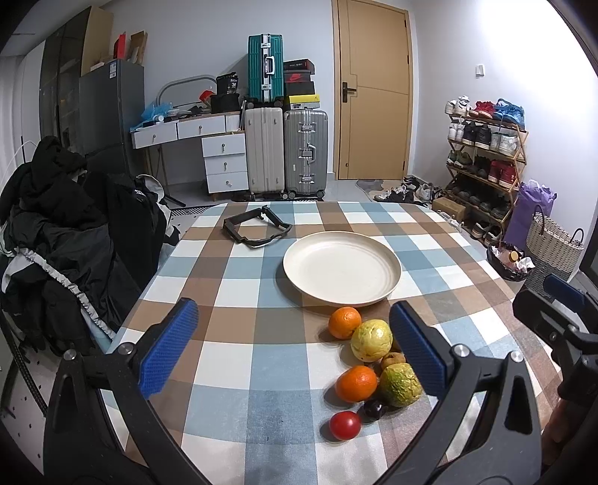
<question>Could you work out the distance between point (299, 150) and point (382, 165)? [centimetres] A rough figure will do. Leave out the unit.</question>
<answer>131</answer>
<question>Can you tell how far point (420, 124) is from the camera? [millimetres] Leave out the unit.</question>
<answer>2379</answer>
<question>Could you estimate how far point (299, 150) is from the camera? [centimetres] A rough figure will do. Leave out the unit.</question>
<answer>198</answer>
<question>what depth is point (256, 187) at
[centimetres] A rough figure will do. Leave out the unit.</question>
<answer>212</answer>
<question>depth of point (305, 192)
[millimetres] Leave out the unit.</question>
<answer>2193</answer>
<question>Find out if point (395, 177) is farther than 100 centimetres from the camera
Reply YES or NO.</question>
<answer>YES</answer>
